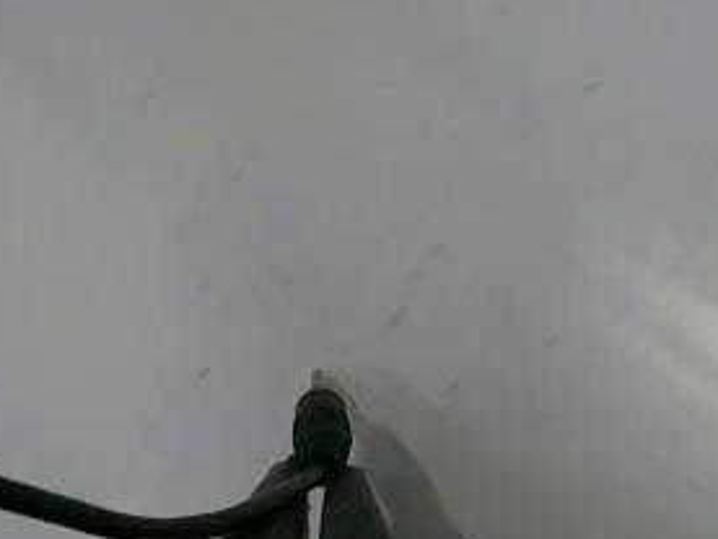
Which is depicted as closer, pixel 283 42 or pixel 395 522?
pixel 395 522

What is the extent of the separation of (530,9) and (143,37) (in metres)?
0.112

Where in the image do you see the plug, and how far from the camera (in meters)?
[322,426], 0.149 meters

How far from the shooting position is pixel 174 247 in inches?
8.27

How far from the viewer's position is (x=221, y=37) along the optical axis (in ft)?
0.739

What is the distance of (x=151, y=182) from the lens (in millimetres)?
223

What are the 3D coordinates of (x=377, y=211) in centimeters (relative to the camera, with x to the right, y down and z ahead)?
(0.3, -1.0, 17.5)

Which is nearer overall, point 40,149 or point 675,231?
point 675,231

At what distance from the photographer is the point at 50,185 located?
9.94 inches

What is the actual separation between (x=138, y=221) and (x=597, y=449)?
0.124 m

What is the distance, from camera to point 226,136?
211 millimetres

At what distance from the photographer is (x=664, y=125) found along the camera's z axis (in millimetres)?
144

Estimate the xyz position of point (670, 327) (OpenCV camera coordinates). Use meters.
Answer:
(0.040, 0.008, 0.132)

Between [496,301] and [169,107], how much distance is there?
0.350ft

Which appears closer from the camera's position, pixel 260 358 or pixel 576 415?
pixel 576 415

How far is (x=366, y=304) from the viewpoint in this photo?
169 millimetres

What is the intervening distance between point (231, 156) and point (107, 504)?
73mm

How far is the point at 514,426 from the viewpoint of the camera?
142 mm
